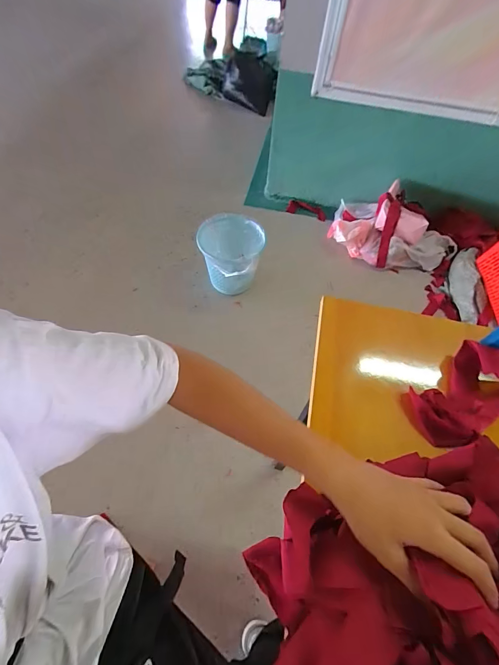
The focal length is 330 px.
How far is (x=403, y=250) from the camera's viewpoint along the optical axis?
58.73 inches

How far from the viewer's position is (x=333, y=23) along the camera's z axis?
1227 millimetres

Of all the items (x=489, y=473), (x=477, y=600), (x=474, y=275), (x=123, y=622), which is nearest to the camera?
(x=477, y=600)

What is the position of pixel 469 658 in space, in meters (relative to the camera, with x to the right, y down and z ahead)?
(0.179, 0.265, 0.271)

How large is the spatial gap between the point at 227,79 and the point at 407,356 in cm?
214.0

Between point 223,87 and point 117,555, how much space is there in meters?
2.364

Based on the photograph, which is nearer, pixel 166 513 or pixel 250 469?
pixel 166 513

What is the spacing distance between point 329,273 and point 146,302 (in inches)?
35.85

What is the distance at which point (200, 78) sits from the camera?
6.636 feet

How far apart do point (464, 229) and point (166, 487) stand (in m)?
1.638

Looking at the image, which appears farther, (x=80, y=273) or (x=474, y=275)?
(x=80, y=273)

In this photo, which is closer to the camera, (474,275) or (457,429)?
(457,429)

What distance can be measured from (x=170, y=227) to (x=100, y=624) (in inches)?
59.67

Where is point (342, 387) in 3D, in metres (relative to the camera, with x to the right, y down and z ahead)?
(0.160, 0.093, 0.569)

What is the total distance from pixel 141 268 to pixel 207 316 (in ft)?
1.229

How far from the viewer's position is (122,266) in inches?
60.53

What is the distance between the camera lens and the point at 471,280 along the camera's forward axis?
137.0cm

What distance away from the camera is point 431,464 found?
0.390 metres

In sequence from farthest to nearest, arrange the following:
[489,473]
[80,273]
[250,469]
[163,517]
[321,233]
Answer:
1. [321,233]
2. [80,273]
3. [250,469]
4. [163,517]
5. [489,473]

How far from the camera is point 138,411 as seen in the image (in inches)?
13.36

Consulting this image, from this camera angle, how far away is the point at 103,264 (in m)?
1.546

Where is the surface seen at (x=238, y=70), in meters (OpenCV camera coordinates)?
(-0.062, -1.511, 1.919)

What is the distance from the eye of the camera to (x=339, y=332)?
21.94 inches
